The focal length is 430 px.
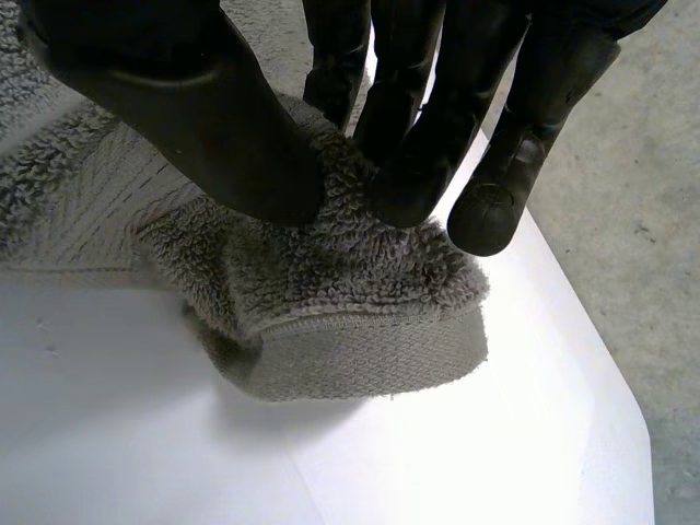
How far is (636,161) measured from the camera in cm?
52.5

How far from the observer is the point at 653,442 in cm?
57.3

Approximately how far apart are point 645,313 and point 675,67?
29.6 centimetres

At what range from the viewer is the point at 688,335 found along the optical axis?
0.53 meters

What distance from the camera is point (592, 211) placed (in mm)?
562

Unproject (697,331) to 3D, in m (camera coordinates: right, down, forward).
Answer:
(0.432, 0.090, 0.525)

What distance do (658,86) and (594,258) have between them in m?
0.22

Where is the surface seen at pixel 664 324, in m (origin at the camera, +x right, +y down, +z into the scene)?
(0.404, 0.083, 0.542)

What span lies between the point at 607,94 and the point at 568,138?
6.5cm

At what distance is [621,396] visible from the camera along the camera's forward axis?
1.749 feet

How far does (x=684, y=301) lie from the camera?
0.53 metres

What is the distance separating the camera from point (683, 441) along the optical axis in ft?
1.83

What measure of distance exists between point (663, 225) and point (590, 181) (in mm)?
100

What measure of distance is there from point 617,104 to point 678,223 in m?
0.16

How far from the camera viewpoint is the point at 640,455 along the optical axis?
0.48 meters

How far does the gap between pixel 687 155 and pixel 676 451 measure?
381 millimetres

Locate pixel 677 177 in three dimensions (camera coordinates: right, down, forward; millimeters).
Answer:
(393, -97, 506)

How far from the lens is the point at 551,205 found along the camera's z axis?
587mm
